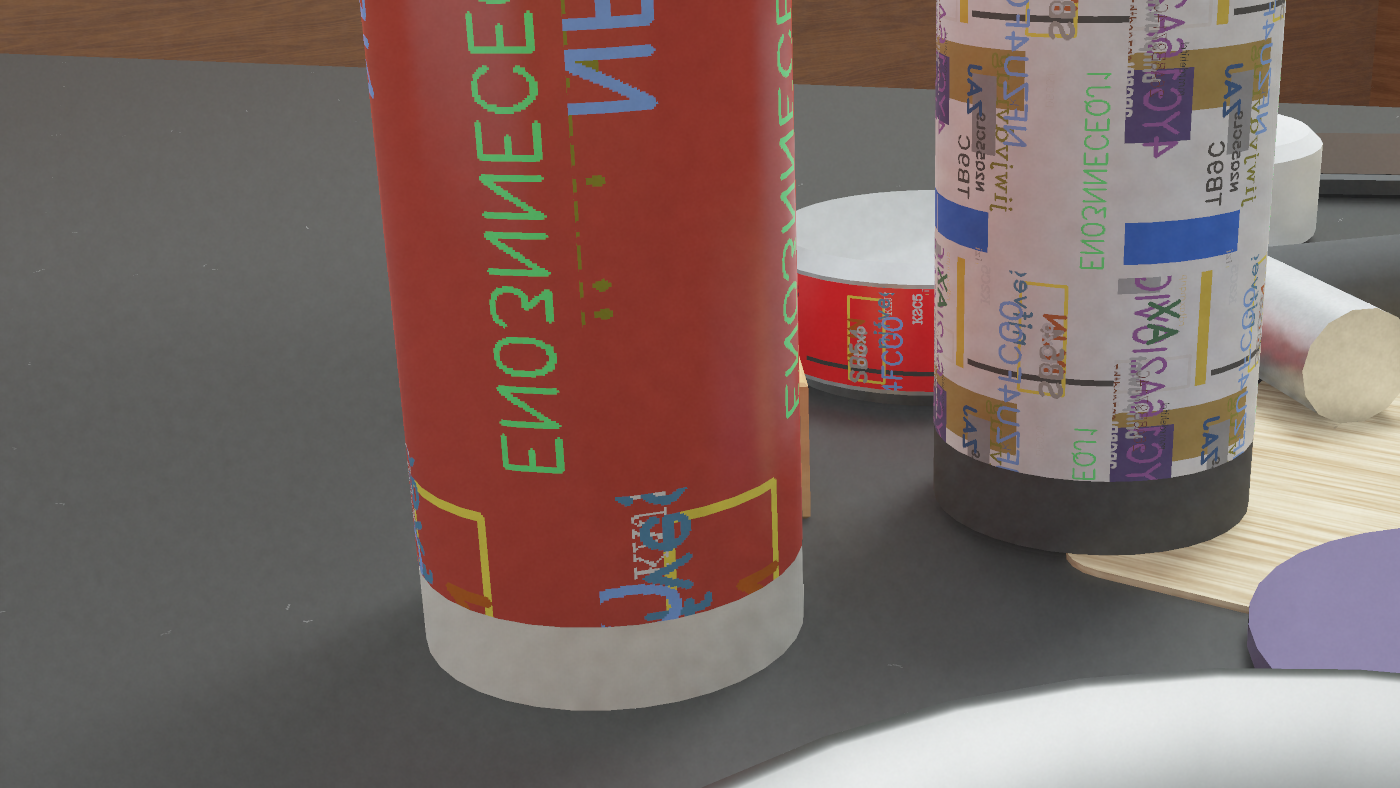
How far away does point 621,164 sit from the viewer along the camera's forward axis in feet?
0.807

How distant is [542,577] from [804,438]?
8.6cm

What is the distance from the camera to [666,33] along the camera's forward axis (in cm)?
24.2

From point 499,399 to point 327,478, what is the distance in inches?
5.03

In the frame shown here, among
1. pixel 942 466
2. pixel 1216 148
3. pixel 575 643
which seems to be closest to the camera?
pixel 575 643

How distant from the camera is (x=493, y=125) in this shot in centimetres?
24.5

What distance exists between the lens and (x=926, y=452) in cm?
37.6

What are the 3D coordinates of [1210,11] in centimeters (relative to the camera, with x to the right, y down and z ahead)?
(8.6, -6.5, 28.8)

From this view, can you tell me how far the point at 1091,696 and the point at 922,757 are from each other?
0.086 ft

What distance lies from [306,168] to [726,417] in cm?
47.9

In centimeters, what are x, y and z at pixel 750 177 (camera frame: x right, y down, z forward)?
(0.8, -3.3, 25.8)

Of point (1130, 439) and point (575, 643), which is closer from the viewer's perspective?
point (575, 643)

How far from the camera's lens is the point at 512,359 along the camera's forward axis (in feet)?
0.843

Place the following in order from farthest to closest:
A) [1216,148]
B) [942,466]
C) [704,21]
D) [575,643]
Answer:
1. [942,466]
2. [1216,148]
3. [575,643]
4. [704,21]

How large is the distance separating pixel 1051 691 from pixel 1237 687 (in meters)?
0.025

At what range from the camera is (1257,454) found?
0.364 m

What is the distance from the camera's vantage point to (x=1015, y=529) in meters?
0.325

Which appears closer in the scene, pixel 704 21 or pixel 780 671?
pixel 704 21

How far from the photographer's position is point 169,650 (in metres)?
0.301

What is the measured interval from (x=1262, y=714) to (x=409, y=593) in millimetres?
160

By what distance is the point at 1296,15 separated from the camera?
13.186ft

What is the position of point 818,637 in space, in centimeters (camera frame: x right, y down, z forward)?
(2.1, 4.2, 29.6)

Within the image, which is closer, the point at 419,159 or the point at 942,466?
the point at 419,159
